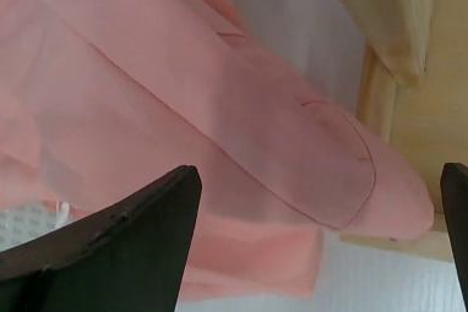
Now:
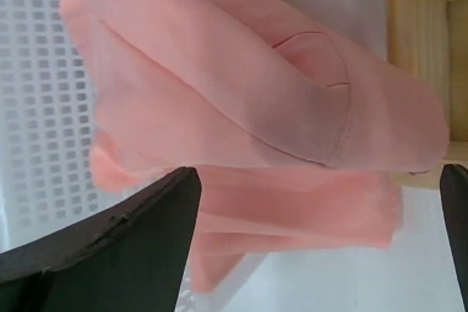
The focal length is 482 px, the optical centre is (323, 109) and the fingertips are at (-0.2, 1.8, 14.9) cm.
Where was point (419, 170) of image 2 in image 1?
[402, 238]
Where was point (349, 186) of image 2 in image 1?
[291, 239]
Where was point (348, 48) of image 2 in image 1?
[357, 124]
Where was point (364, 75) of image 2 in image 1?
[378, 153]
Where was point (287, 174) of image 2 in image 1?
[238, 224]
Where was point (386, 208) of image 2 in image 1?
[314, 261]
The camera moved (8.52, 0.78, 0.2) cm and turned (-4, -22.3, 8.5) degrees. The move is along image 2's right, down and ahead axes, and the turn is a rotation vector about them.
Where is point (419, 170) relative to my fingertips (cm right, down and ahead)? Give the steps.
Match in image 1: (402, 238)
Lens distortion: small
Without the rotation = (402, 238) rotated by (4, 22.3, -8.5) degrees = (636, 190)
Disparity in x = 636 − 419 = 217 px
Pixels from centre = 636 − 323 = 313 px
Depth = (focal length × move right − pixels from centre × move ahead) / disparity = (482 × 8.52 − 313 × 0.2) / 217 = (4106.64 − 62.6) / 217 = 4044.04 / 217 = 18.6 cm
Right of the camera = (x − centre x) × depth / focal length = (419 − 323) × 18.6 / 482 = 3.7 cm
Down from the camera = (y − centre y) × depth / focal length = (170 − 109) × 18.6 / 482 = 2.4 cm
Offset = (right, down, depth) − fingertips = (3.7, 2.4, 18.6) − (-0.2, 1.8, 14.9) = (3.9, 0.6, 3.7) cm
Is that point where the fingertips would close? no
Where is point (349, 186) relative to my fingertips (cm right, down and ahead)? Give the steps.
Match in image 1: (291, 239)
Lens distortion: small
Without the rotation = (291, 239) rotated by (4, 22.3, -8.5) degrees = (501, 199)
Disparity in x = 501 − 349 = 152 px
Pixels from centre = 501 − 323 = 178 px
Depth = (focal length × move right − pixels from centre × move ahead) / disparity = (482 × 8.52 − 178 × 0.2) / 152 = (4106.64 − 35.6) / 152 = 4071.04 / 152 = 26.8 cm
Right of the camera = (x − centre x) × depth / focal length = (349 − 323) × 26.8 / 482 = 1.4 cm
Down from the camera = (y − centre y) × depth / focal length = (186 − 109) × 26.8 / 482 = 4.3 cm
Offset = (right, down, depth) − fingertips = (1.4, 4.3, 26.8) − (-0.2, 1.8, 14.9) = (1.6, 2.5, 11.9) cm
Is that point where the fingertips would close? no
